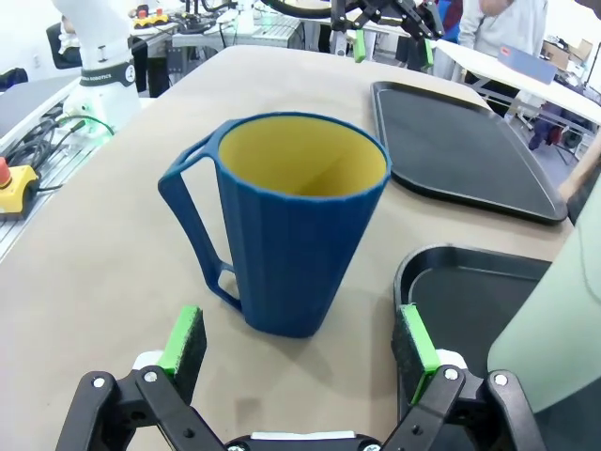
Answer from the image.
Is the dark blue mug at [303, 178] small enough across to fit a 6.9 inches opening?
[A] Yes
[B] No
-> [A]
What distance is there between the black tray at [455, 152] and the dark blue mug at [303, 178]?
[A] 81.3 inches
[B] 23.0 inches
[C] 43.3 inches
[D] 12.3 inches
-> [D]
